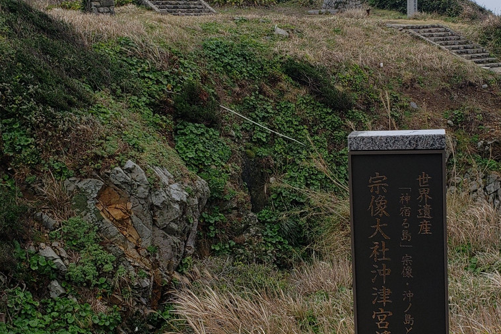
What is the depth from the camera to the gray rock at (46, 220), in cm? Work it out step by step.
Edges: (35, 212), (56, 228)
Actual size parallel to the image plane: about 32.0 cm
Size in pixels = sqrt((56 - 35)^2 + (228 - 212)^2) = 26 px
Focal length: about 530 px
Distance = focal length * actual size / size in pixels = 530 * 32.0 / 26 = 652.3 cm
